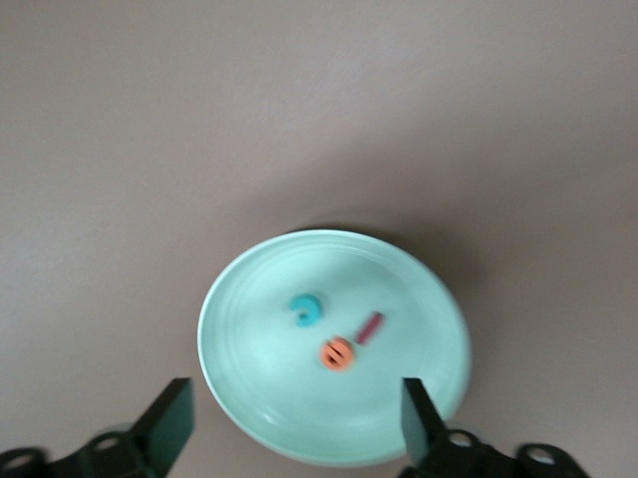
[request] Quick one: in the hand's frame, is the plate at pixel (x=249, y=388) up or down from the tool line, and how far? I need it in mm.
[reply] down by 69
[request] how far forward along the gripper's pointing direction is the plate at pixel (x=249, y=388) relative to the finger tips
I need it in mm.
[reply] 143
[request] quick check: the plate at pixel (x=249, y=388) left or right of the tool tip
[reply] left
